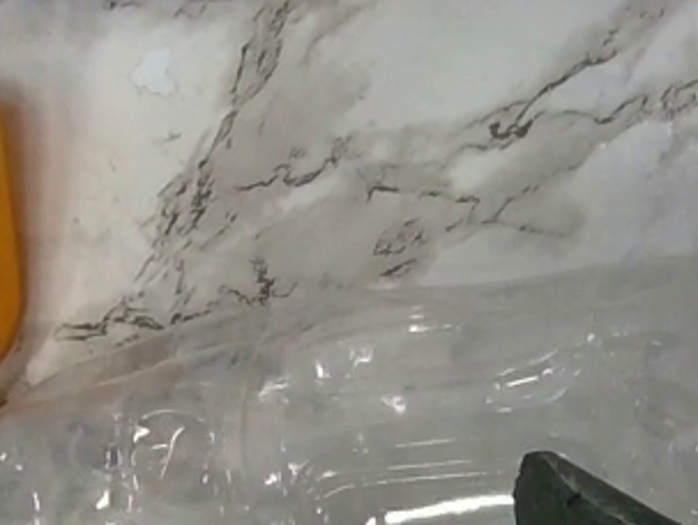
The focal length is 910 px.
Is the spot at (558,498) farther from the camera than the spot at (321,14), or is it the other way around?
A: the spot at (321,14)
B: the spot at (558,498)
A
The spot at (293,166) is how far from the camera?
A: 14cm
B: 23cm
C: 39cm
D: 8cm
B
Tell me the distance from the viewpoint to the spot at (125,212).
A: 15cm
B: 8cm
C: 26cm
C
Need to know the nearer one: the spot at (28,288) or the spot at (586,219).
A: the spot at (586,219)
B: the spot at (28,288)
A
